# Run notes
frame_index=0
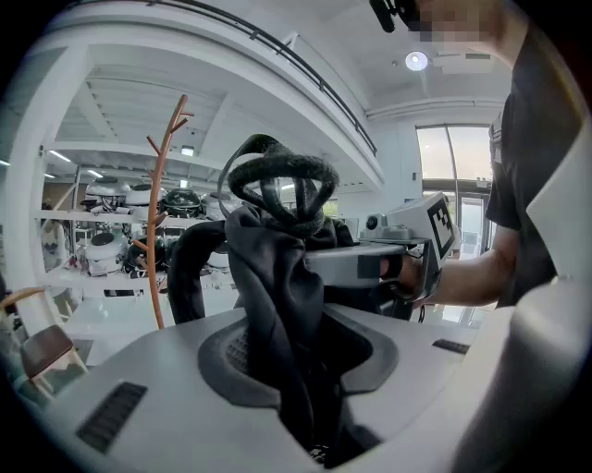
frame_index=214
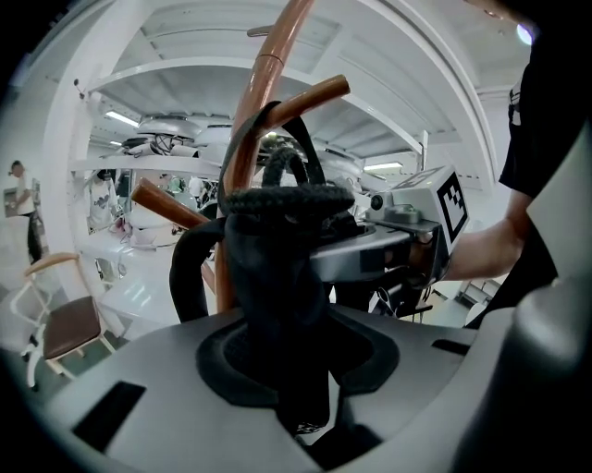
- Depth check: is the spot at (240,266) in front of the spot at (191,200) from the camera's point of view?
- yes
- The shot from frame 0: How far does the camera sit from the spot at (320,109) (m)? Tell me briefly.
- 1.5 m or so.
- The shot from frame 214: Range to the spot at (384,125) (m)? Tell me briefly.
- 0.5 m from the camera.
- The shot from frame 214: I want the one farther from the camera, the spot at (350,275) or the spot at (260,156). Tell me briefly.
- Looks like the spot at (260,156).
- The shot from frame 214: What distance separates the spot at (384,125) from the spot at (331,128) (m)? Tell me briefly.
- Around 0.4 m.
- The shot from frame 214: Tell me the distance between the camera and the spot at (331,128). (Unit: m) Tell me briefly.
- The depth is 0.8 m.
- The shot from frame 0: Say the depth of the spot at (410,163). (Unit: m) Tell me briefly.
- Looks like 3.2 m.
